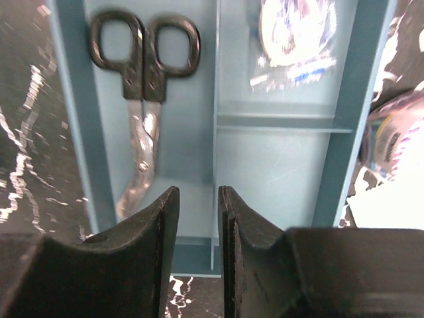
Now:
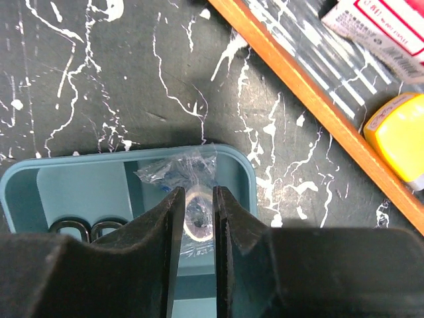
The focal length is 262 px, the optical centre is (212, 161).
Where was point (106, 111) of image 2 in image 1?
out of view
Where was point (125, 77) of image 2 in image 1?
out of view
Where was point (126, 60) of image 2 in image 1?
out of view
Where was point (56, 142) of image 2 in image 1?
out of view
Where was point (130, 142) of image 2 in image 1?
out of view
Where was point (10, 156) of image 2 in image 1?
out of view
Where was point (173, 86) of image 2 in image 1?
out of view
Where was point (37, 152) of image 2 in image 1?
out of view
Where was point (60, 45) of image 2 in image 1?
out of view
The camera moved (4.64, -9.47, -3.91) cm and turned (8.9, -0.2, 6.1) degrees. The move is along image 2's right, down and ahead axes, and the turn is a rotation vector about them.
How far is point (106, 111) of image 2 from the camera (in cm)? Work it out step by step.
Same point in image 1: out of view, so can't triangulate
Depth by eye ≈ 17.1 cm
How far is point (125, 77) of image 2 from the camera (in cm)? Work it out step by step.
Same point in image 1: out of view, so can't triangulate
Depth by eye ≈ 16.6 cm
